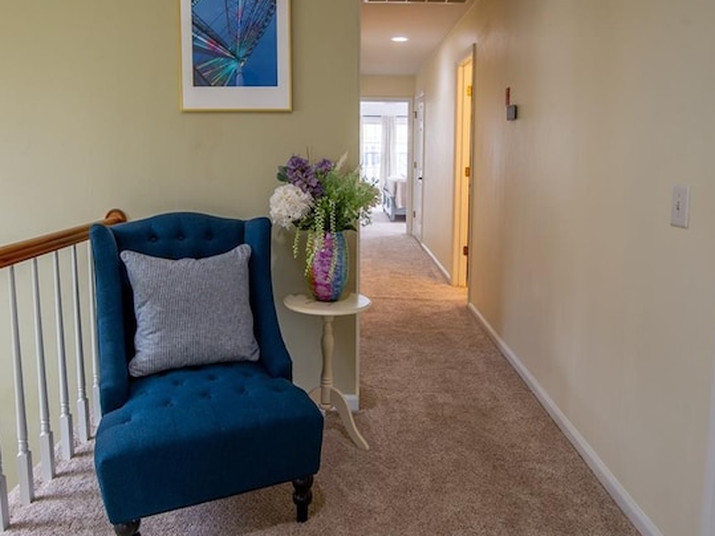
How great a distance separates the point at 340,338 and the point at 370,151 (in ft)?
39.4

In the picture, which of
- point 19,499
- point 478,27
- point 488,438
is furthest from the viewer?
point 478,27

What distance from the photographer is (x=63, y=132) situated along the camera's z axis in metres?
2.90

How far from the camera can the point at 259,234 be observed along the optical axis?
2.58 metres

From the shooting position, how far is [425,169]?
8.10 m

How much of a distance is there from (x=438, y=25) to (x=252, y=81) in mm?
3546

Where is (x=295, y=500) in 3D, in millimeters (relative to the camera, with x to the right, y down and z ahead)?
(-207, 772, 2201)

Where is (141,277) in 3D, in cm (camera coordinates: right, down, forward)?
(-76, 4, 234)

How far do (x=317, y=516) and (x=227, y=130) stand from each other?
1.65m

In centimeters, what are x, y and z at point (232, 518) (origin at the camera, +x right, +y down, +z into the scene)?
(-42, 84, 222)

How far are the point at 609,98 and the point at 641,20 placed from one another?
33cm

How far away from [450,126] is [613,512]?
14.8ft

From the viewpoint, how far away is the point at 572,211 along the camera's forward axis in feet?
9.27

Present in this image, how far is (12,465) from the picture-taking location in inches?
129

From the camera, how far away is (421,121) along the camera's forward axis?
8605mm

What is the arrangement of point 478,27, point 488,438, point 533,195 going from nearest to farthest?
1. point 488,438
2. point 533,195
3. point 478,27

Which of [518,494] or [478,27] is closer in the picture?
[518,494]

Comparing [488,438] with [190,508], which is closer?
[190,508]

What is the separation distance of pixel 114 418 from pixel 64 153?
142 cm

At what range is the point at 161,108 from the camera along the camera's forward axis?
9.48ft

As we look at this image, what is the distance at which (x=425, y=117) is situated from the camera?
8.14 meters

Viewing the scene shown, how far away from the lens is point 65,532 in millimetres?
2104

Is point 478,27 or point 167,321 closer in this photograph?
point 167,321
